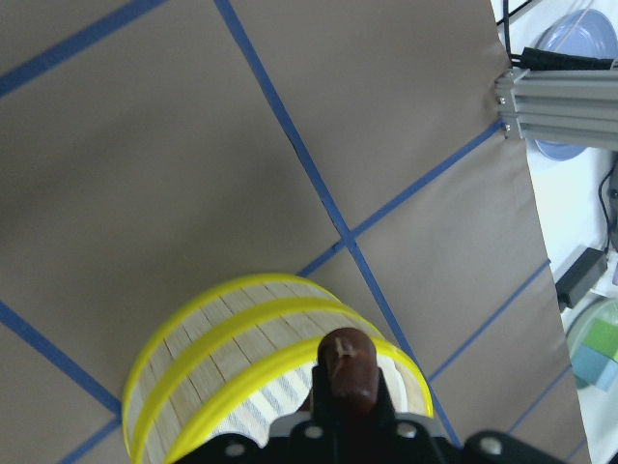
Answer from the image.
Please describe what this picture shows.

A black gripper holds a glossy dark reddish-brown object above pale, yellow-rimmed round items on a greyish-brown surface marked with a grid of blue lines, with a metal bar and various other items at the right.

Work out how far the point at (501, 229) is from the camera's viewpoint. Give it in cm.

About 52 cm.

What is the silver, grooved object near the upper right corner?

It is a metal bar that resembles an aluminium extrusion profile.

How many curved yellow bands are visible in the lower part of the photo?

Three bands.

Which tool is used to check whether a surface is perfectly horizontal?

A spirit level.

